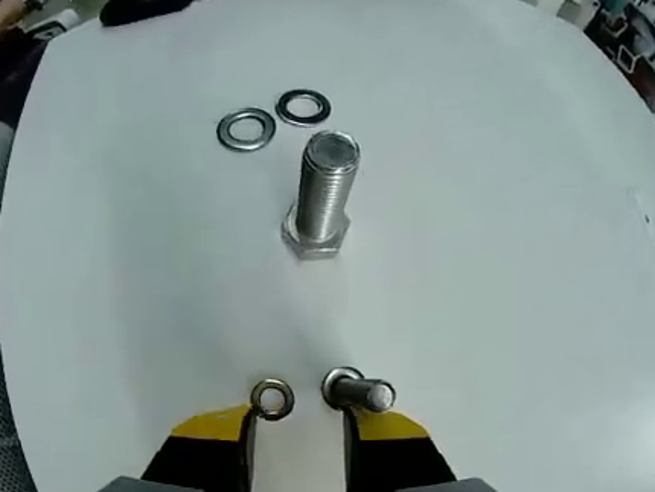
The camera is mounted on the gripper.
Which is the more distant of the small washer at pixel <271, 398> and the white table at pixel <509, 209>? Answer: The white table.
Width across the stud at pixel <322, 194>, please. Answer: roughly 1.9cm
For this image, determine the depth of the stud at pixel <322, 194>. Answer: The camera is 11.0cm from the stud at pixel <322, 194>.
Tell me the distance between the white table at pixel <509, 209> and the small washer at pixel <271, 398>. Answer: Estimated: 18.1cm.
